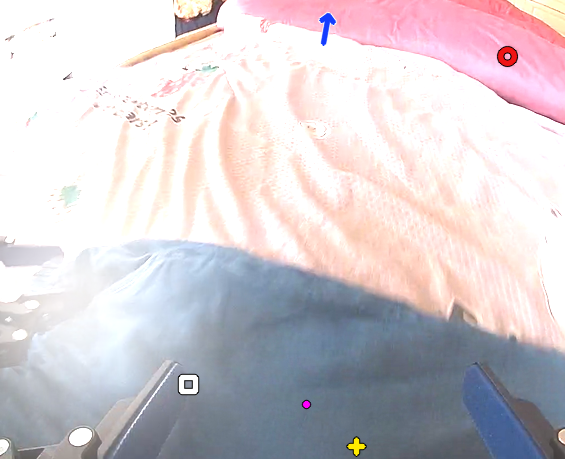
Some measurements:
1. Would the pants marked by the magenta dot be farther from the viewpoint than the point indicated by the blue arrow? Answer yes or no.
no
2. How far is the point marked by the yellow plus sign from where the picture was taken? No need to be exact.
about 122 millimeters
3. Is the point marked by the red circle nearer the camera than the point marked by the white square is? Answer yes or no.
no
